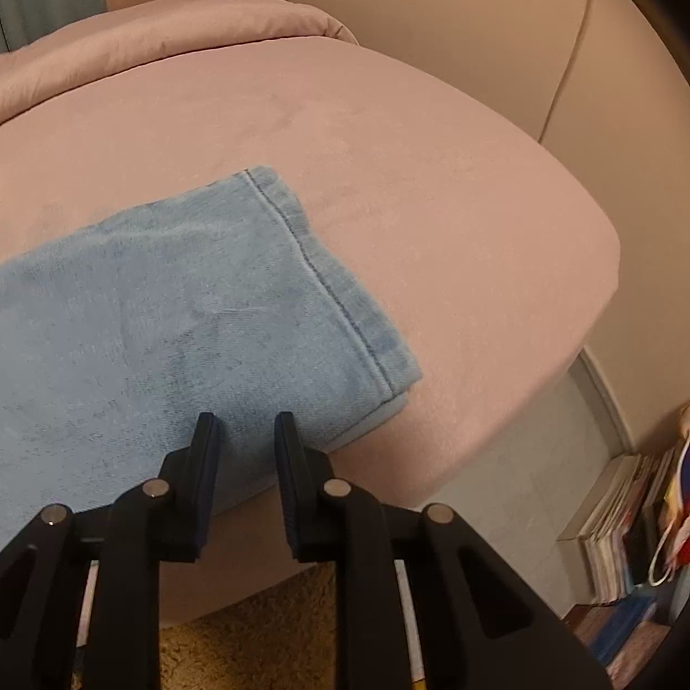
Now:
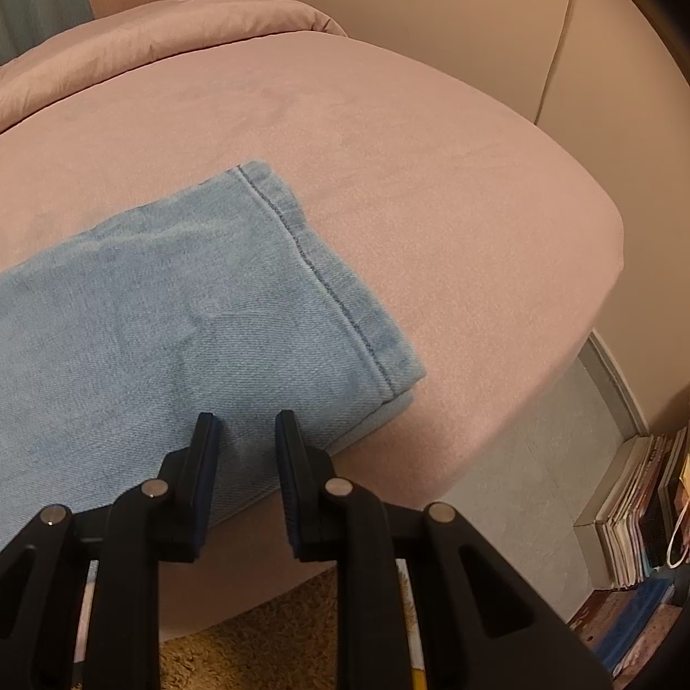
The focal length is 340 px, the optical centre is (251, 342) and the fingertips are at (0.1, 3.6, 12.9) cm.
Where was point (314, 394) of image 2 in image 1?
[313, 391]
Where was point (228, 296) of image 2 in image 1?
[231, 294]
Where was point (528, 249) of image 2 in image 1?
[526, 260]
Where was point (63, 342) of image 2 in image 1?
[68, 334]
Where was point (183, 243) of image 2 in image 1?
[189, 242]
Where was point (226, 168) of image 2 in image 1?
[234, 171]
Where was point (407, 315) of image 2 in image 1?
[405, 319]
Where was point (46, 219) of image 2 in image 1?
[53, 211]
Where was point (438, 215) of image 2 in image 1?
[438, 225]
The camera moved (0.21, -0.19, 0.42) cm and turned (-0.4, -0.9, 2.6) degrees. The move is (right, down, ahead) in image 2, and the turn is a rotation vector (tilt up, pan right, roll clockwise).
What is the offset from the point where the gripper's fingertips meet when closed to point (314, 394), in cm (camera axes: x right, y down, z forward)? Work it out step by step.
In image 1: (313, 391)
Lens distortion: small
Corrected for the turn = (313, 391) rotated by (0.4, 0.9, -2.6) degrees = (321, 386)
Parallax in y = 386 - 394 = -8 px, too small to triangulate
Depth by eye ~ 11.8 cm
Right of the camera = (x - centre x) * depth / focal length = (314 - 251) * 11.8 / 340 = 2.2 cm
Down from the camera = (y - centre y) * depth / focal length = (394 - 342) * 11.8 / 340 = 1.8 cm
From the fingertips = (right, down, depth) - fingertips = (2.2, 1.8, 11.8) - (0.1, 3.6, 12.9) = (2.1, -1.8, -1.1) cm
Between the fingers? no
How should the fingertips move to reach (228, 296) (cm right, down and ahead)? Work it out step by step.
In image 1: (231, 294)
Lens distortion: small
Corrected for the turn = (231, 294) rotated by (0.4, 0.9, -2.6) degrees = (234, 292)
Parallax in x = 234 - 228 = 6 px, too small to triangulate
Depth by eye ~ 14.2 cm
Right of the camera = (x - centre x) * depth / focal length = (228 - 251) * 14.2 / 340 = -1.0 cm
Down from the camera = (y - centre y) * depth / focal length = (296 - 342) * 14.2 / 340 = -1.9 cm
From the fingertips = (right, down, depth) - fingertips = (-1.0, -1.9, 14.2) - (0.1, 3.6, 12.9) = (-1.1, -5.5, 1.3) cm
Between the fingers? no
